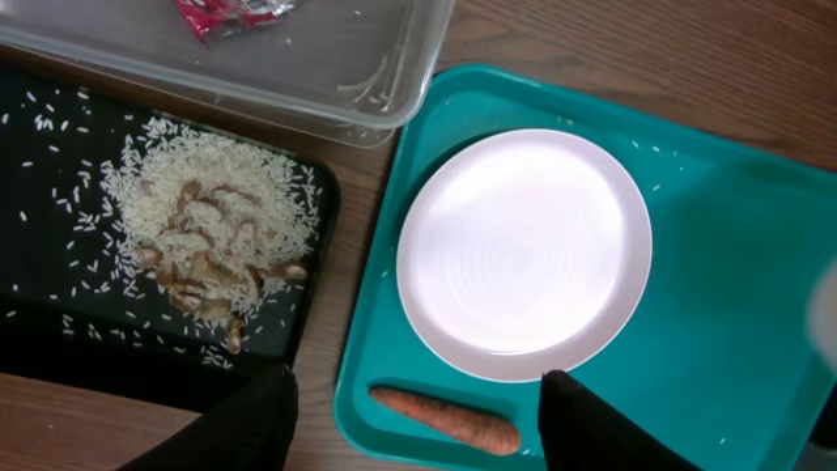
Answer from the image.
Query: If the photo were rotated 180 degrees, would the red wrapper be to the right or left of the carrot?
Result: right
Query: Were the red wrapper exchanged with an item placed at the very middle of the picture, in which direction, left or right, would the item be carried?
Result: left
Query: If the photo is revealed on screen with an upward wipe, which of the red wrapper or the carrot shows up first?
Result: the carrot
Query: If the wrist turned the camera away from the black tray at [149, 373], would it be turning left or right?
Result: right
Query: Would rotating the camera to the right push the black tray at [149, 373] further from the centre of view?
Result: yes
